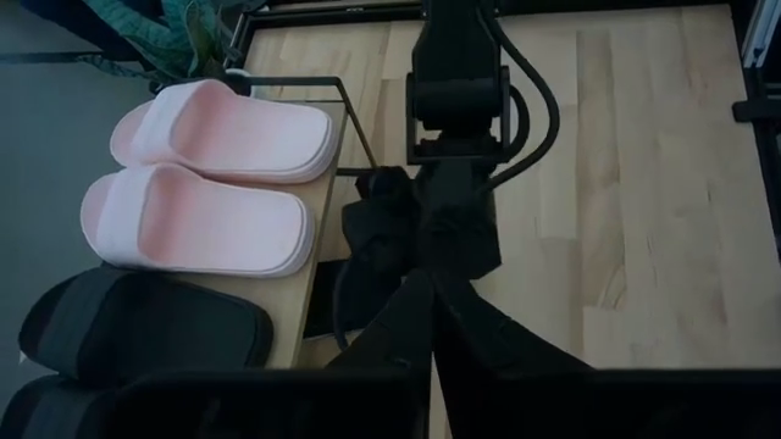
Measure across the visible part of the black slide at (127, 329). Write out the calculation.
True span: about 20.4 cm
Opposite edges: (29, 314), (269, 352)
Span in the image = sqrt((269 - 29)^2 + (352 - 314)^2) = 243 px
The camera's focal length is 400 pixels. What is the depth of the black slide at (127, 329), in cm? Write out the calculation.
Depth = focal length * true span / span in the image = 400 * 20.4 / 243 = 33.6 cm
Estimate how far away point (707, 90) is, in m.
0.510
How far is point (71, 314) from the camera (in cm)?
31.1
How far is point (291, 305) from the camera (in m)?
0.349
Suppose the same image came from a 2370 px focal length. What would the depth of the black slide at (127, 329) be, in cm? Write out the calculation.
Depth = focal length * true span / span in the image = 2370 * 20.4 / 243 = 199.0 cm
